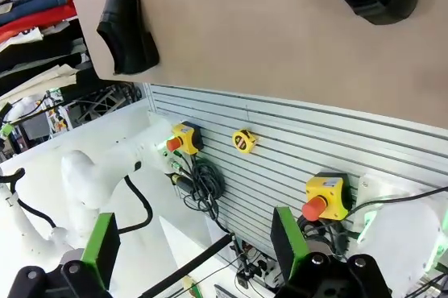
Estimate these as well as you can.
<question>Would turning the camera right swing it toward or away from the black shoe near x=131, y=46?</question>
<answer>away from</answer>
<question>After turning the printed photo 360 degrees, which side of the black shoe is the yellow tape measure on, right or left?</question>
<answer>right</answer>
